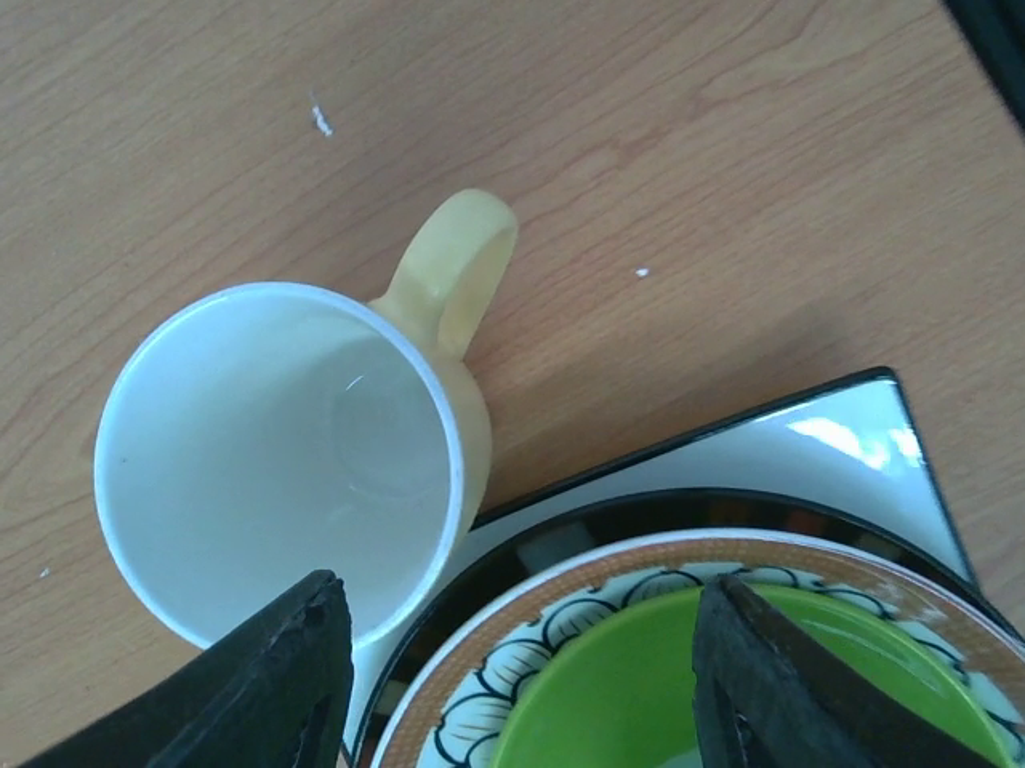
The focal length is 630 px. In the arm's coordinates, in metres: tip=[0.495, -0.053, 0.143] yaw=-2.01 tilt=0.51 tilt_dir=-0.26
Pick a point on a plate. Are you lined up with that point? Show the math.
Plate: pixel (450, 716)
Where the gripper would land: (557, 485)
Offset right in the image ~ -0.030 m
Offset up in the image ~ -0.064 m
Image right, in the arm's axes = (cos(yaw), sin(yaw)) = (cos(-2.01), sin(-2.01)) = (-0.425, -0.905)
Image up, in the arm's axes = (-sin(yaw), cos(yaw)) = (0.905, -0.425)
Move = offset right * image right + offset up * image up = -0.030 * (-0.425, -0.905) + (-0.064) * (0.905, -0.425) = (-0.045, 0.054) m
New position = tip + move = (0.495, -0.053) + (-0.045, 0.054) = (0.450, 0.001) m
Distance to move = sqrt((-0.045)**2 + 0.054**2) = 0.070 m
Lined up (within 0.02 m)? 0.070 >= 0.02, so no
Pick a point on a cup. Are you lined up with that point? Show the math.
Cup: pixel (293, 431)
Where the gripper would land: (557, 485)
Offset right in the image ~ -0.085 m
Offset up in the image ~ 0.020 m
Image right, in the arm's axes = (cos(yaw), sin(yaw)) = (cos(-2.01), sin(-2.01)) = (-0.425, -0.905)
Image up, in the arm's axes = (-sin(yaw), cos(yaw)) = (0.905, -0.425)
Move = offset right * image right + offset up * image up = -0.085 * (-0.425, -0.905) + 0.020 * (0.905, -0.425) = (0.054, 0.068) m
New position = tip + move = (0.495, -0.053) + (0.054, 0.068) = (0.549, 0.015) m
Distance to move = sqrt(0.054**2 + 0.068**2) = 0.087 m
Lined up (within 0.02 m)? 0.087 >= 0.02, so no
